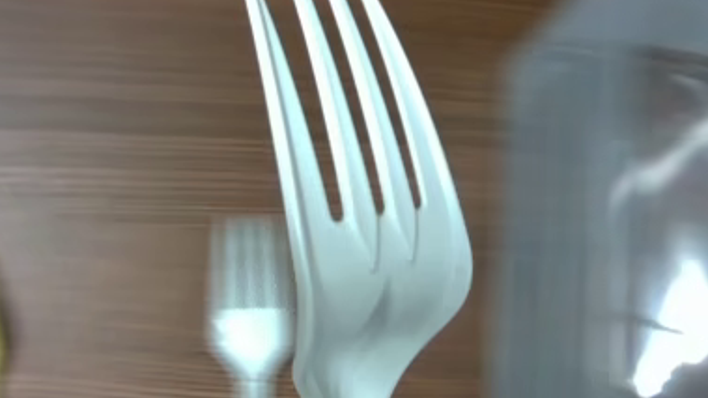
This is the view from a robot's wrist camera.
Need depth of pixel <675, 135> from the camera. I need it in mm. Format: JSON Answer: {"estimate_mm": 274}
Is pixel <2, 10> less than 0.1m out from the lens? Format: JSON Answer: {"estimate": false}
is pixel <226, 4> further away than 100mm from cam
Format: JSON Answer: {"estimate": true}
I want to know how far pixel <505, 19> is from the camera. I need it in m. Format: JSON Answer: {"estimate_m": 0.270}
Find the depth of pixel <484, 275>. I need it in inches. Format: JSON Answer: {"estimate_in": 10.1}
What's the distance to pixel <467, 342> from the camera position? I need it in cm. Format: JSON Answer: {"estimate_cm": 25.2}
